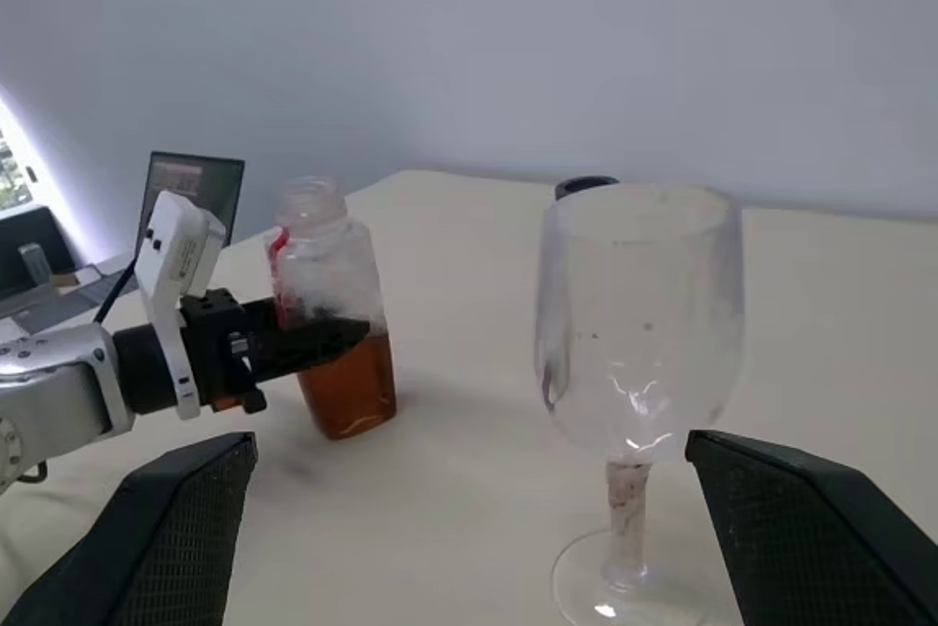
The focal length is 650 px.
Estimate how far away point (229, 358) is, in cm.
34.5
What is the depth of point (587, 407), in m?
0.208
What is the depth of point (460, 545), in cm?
33.3
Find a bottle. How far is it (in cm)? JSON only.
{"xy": [319, 249], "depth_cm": 34.6}
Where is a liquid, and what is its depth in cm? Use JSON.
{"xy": [352, 396], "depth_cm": 40.2}
